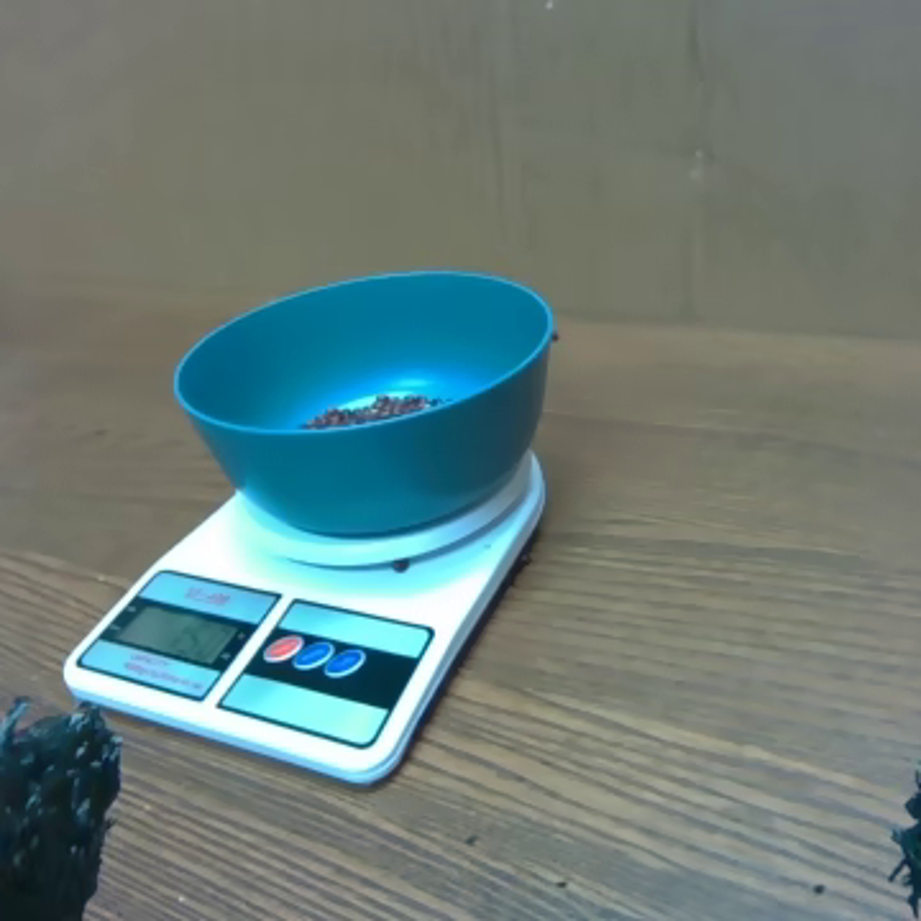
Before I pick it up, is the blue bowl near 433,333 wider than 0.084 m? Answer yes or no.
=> yes
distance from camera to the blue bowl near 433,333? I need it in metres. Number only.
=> 0.449
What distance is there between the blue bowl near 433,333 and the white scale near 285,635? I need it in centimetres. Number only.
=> 18.5
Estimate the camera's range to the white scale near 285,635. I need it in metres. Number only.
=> 0.336
